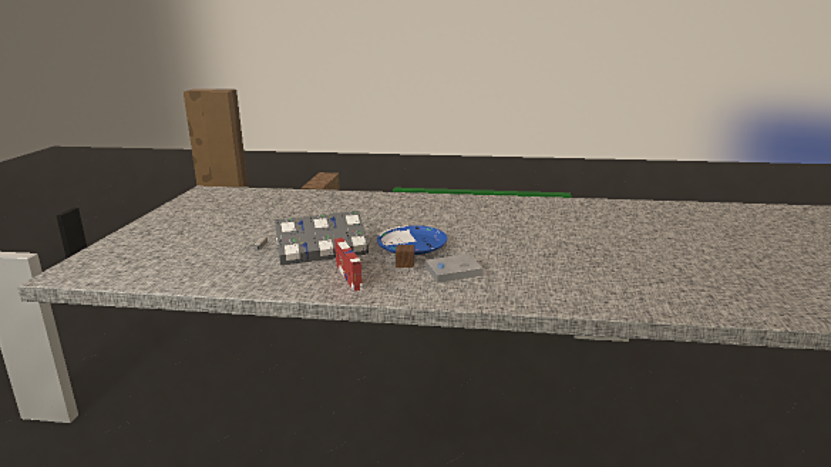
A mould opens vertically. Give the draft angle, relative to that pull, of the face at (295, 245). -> About 67 degrees.
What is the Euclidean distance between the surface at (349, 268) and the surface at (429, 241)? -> About 236 mm.
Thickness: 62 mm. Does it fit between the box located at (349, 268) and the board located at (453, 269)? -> Yes.
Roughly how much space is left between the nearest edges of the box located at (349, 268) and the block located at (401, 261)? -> About 81 mm.
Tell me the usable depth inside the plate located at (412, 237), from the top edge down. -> About 12 mm.
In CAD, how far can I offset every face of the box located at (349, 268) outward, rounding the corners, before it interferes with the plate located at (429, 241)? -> About 83 mm.
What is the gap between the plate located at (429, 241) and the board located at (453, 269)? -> About 39 mm.
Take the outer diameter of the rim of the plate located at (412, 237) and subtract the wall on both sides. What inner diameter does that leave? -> About 129 mm.
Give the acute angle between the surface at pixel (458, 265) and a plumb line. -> About 86 degrees.
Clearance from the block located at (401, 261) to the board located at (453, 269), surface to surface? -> About 21 mm.
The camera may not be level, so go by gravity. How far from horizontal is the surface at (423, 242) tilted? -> About 5 degrees.
